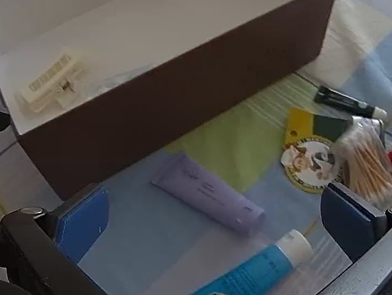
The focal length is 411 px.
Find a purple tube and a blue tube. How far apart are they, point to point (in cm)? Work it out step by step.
Purple tube: at (209, 198), depth ≈ 37.6 cm
Blue tube: at (256, 271), depth ≈ 31.8 cm
Offset in the image plane ≈ 6.3 cm
Depth offset = 37.6 - 31.8 = 5.8 cm
Straight-line distance = sqrt(offset in the image plane^2 + depth offset^2) = sqrt(6.3^2 + 5.8^2) = 8.6 cm
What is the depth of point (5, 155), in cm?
41.2
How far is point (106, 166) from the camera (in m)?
0.38
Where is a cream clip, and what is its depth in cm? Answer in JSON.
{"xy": [52, 83], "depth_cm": 43.6}
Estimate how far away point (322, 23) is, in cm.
44.5
